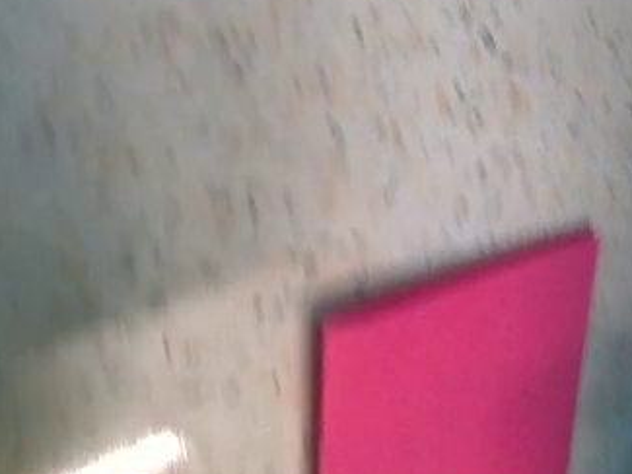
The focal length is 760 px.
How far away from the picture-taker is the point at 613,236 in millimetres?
198

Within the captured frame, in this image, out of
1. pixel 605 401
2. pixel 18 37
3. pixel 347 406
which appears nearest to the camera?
pixel 18 37

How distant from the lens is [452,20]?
0.458 ft

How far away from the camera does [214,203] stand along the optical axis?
111mm

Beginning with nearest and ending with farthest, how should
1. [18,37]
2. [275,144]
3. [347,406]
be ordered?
[18,37] < [275,144] < [347,406]

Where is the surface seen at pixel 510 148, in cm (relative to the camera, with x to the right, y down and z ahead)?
(4.1, -1.8, 16.0)

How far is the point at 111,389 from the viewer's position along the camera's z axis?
0.344 ft

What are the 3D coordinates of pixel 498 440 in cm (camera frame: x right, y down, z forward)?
(4.3, 4.8, 17.8)

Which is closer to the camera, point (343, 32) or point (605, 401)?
point (343, 32)

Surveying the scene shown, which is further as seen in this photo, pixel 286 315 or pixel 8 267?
pixel 286 315

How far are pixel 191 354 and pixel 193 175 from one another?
27 millimetres

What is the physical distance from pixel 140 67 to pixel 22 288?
0.106 ft

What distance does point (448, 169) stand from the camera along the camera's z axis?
147 mm

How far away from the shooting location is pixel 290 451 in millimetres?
131

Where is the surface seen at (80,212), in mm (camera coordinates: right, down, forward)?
(-30, -3, 97)

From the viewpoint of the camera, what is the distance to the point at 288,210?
0.397 feet

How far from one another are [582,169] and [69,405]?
0.432 ft

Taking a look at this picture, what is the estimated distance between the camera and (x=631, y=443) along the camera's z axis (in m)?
0.232

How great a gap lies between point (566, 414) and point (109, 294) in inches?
5.51

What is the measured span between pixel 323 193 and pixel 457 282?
0.143ft

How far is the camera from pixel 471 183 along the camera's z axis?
152mm

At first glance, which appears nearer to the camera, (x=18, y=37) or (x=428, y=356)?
(x=18, y=37)

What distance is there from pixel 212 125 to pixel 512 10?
0.075 meters
